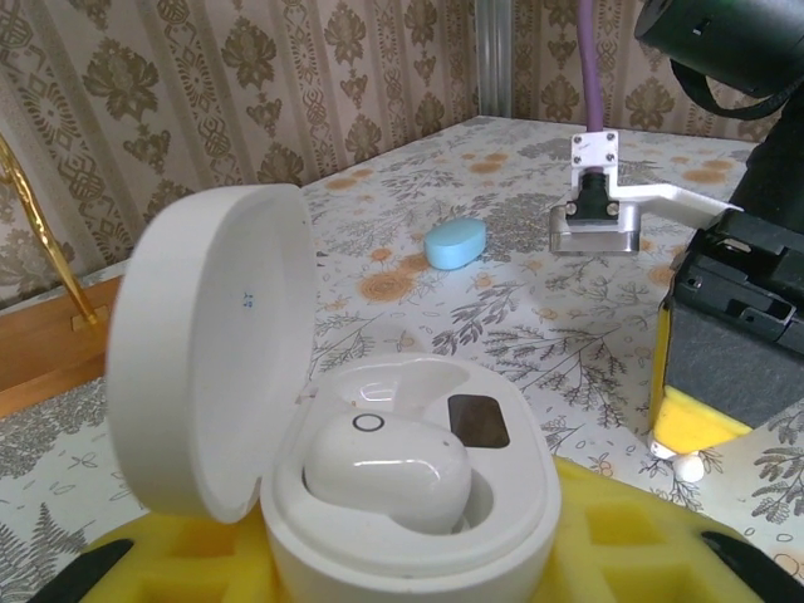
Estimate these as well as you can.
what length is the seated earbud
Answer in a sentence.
I make the seated earbud about 2.1 centimetres.
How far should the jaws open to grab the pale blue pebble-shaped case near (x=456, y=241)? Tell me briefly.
Somewhere near 5.2 centimetres.
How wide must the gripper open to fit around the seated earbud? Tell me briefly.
Looks like 1.3 centimetres.
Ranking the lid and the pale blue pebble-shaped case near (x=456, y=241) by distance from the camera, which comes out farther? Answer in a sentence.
The pale blue pebble-shaped case is more distant.
